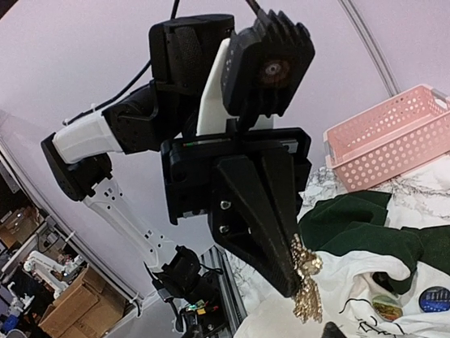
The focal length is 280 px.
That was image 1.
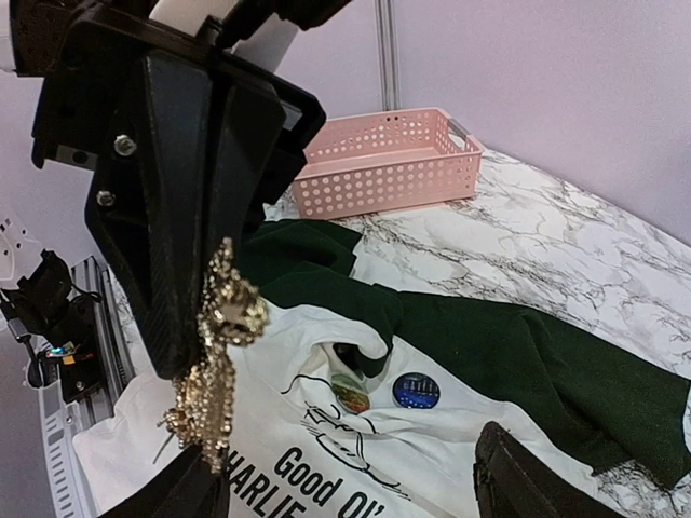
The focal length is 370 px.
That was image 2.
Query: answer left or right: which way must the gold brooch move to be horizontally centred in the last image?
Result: Right.
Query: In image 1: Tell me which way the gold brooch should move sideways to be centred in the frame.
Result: Left.
